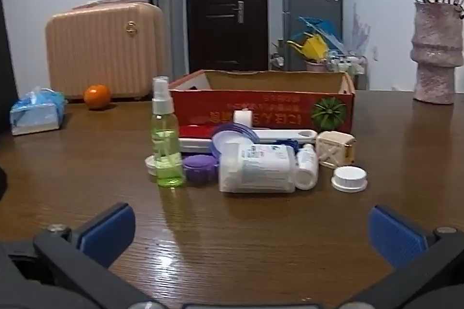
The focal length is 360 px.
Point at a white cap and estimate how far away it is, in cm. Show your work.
Location: (350, 178)
Opposite edges: (331, 179), (367, 179)
Size in the image = 367 − 331 = 36 px
Real size ≈ 4.2 cm
Depth = focal length × real size ÷ size in the image = 360 × 4.2 ÷ 36 = 42.0 cm
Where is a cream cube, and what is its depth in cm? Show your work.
Location: (335, 148)
Opposite edges: (315, 148), (354, 151)
Size in the image = √((354 − 315)² + (151 − 148)²) = 39 px
Real size ≈ 5.1 cm
Depth = focal length × real size ÷ size in the image = 360 × 5.1 ÷ 39 = 47.1 cm
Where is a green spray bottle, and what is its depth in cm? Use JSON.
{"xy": [166, 143], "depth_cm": 40.2}
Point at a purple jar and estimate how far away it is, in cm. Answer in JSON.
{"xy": [201, 167], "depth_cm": 43.0}
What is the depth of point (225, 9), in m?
4.939
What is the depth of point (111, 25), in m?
0.795
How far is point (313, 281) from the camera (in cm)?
25.7
